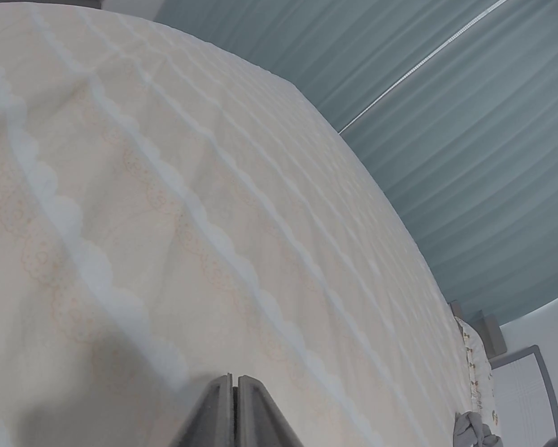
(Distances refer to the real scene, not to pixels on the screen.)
### Give me the direct distance from pixel (350, 327) to pixel (333, 234). Answer in a sentence.
Measured in 3D, the distance from pixel (350, 327) to pixel (333, 234) is 0.122 m.

### Out of pixel (350, 327) and pixel (375, 169), which is closer in? Answer in a sentence.
Measured from the camera, the closer of pixel (350, 327) and pixel (375, 169) is pixel (350, 327).

### What's the distance from my viewpoint to pixel (412, 148)? Answer in a sentence.
The range from the camera to pixel (412, 148) is 1.145 m.

### please estimate depth for pixel (163, 299)
Answer in a sentence.
The range from the camera to pixel (163, 299) is 0.100 m.

### How far is pixel (118, 99) from me, looking through this camera? Answer in a sentence.
Pixel (118, 99) has a depth from the camera of 0.157 m.

### Which has more distance from the camera: pixel (383, 374) or pixel (333, 234)? Answer in a sentence.
As for pixel (333, 234) and pixel (383, 374), the farther away is pixel (333, 234).

### What is the distance between pixel (375, 169) and pixel (118, 99), measured point to point? Answer in a sentence.
The distance from pixel (375, 169) to pixel (118, 99) is 1.297 m.

